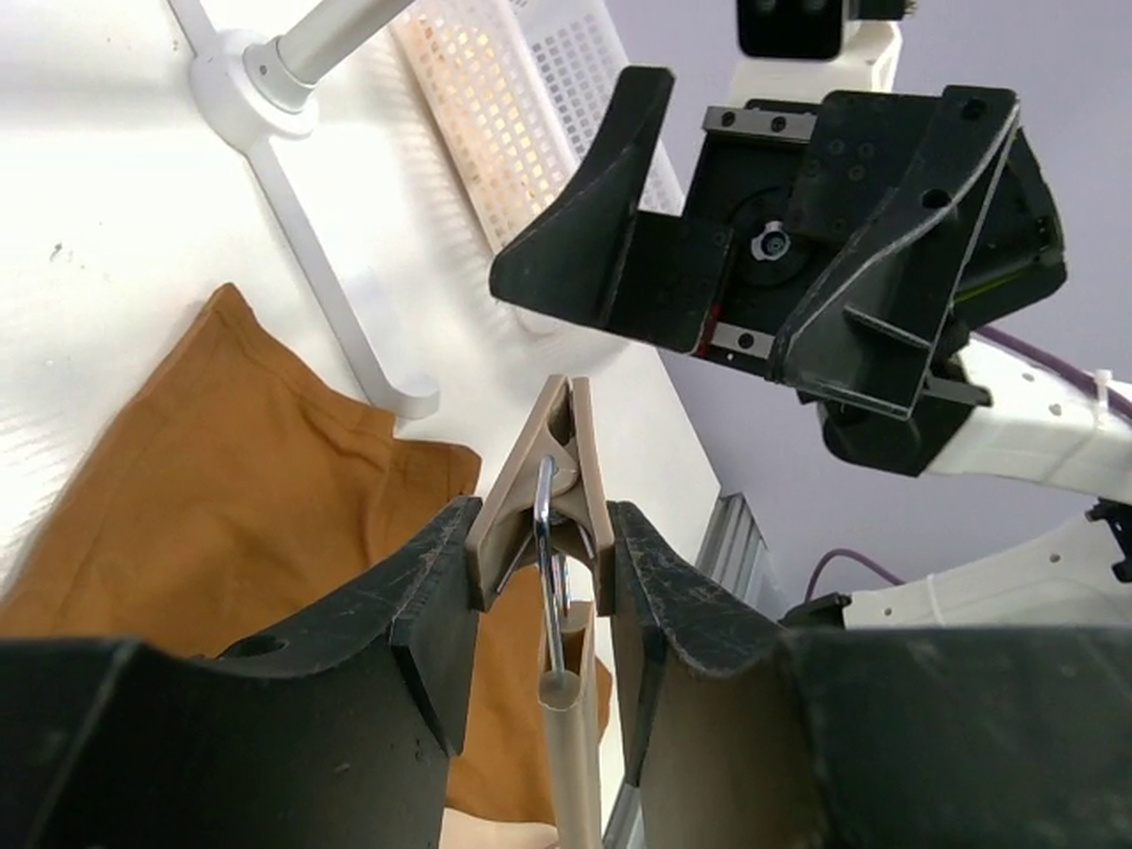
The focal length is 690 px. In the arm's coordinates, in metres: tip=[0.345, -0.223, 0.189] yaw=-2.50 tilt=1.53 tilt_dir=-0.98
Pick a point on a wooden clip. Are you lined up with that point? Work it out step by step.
Wooden clip: pixel (559, 425)
Going straight down, the gripper lands at: (123, 658)
Error right in the picture ≈ -0.005 m (measured in the arm's xy plane; from this camera angle, the point appears right of the landing spot)
Error up in the picture ≈ 0.016 m
Picture right, in the arm's axes = (cos(yaw), sin(yaw)) = (cos(-2.50), sin(-2.50)) = (-0.801, -0.598)
Picture up, in the arm's axes = (-sin(yaw), cos(yaw)) = (0.598, -0.801)
Move = error right * picture right + error up * picture up = -0.005 * (-0.801, -0.598) + 0.016 * (0.598, -0.801) = (0.014, -0.010) m
Target = tip + move = (0.345, -0.223) + (0.014, -0.010) = (0.359, -0.233) m
Distance to move = sqrt(0.014^2 + (-0.010)^2) = 0.017 m
Lined up (within 0.02 m)? 0.017 < 0.02, so yes
